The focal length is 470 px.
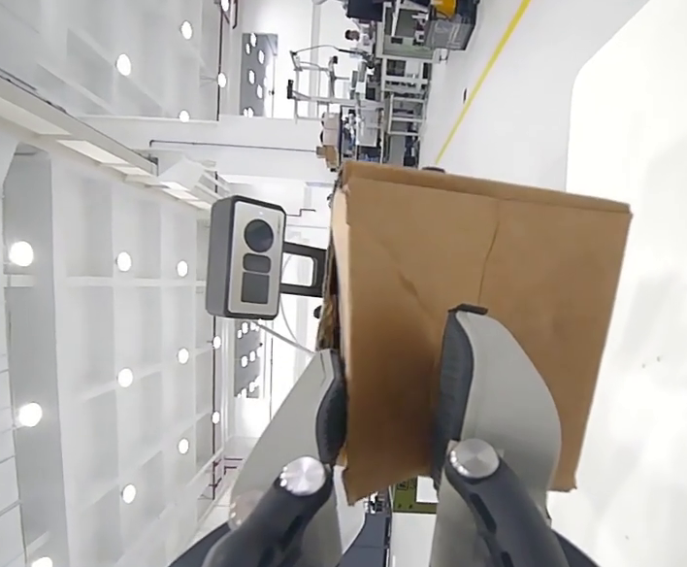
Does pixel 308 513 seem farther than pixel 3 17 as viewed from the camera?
No

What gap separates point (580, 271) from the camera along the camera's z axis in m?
0.14

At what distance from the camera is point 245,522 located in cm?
7.6

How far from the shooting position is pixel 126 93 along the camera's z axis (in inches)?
200.72

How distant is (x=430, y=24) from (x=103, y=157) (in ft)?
9.65

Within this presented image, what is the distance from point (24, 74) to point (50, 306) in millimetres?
1873

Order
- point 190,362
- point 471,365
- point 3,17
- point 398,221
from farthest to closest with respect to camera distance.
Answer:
point 190,362
point 3,17
point 398,221
point 471,365

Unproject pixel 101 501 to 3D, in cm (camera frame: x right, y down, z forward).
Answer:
(-243.0, 215.6, 462.9)

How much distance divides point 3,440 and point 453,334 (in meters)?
4.93

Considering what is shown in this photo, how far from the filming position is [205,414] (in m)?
6.28

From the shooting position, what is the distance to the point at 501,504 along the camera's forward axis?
0.239 ft

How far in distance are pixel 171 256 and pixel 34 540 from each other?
3.18 m

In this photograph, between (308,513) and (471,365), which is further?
(471,365)

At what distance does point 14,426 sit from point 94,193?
7.380ft

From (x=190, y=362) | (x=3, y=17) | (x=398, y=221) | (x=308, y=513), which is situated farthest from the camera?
(x=190, y=362)

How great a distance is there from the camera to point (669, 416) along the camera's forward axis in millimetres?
347

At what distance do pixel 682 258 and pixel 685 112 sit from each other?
12.3cm

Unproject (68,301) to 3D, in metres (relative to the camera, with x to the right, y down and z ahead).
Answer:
(-2.503, 0.170, 4.554)

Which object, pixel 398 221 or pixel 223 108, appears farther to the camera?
pixel 223 108

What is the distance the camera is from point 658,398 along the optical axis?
0.36 m

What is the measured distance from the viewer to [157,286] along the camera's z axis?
18.458ft

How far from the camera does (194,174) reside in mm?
4597

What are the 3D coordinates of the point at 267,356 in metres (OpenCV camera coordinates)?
(-0.999, 0.963, 6.259)
